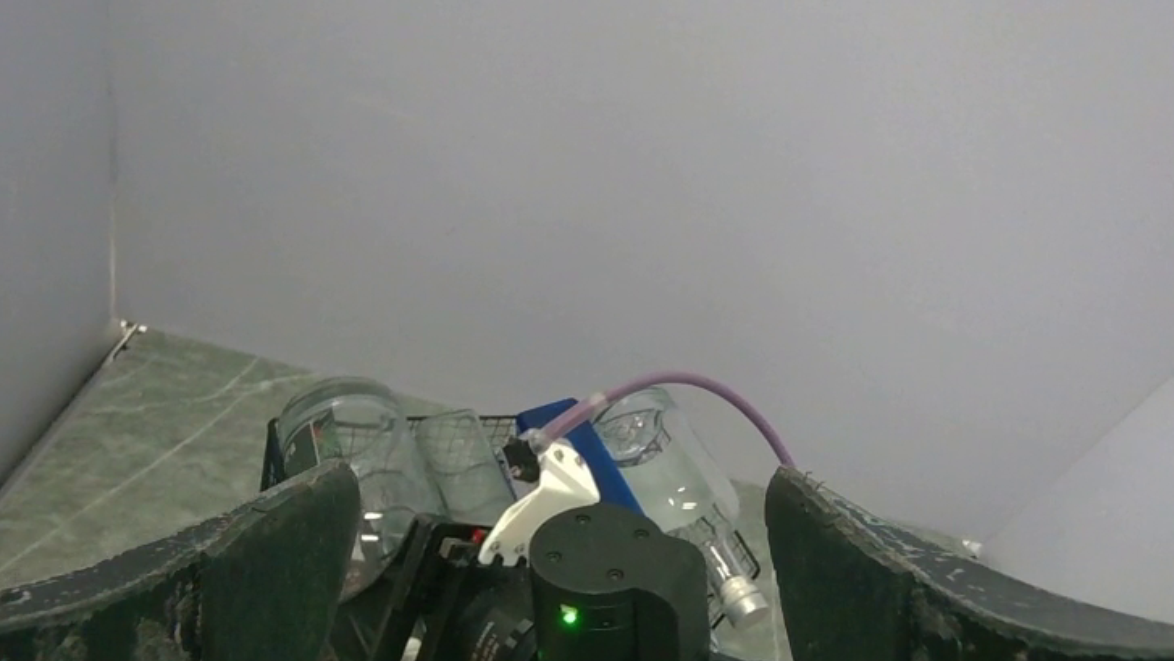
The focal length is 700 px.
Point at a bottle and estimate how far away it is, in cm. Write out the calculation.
Pixel: (679, 484)
Edge pixels: (624, 398), (763, 616)
Span in pixels = sqrt((763 - 624)^2 + (616 - 398)^2) = 259 px
True span: about 22.7 cm
Depth = focal length * true span / span in pixels = 700 * 22.7 / 259 = 61.4 cm
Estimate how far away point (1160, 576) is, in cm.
81.1
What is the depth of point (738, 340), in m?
0.804
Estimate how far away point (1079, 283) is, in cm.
77.6
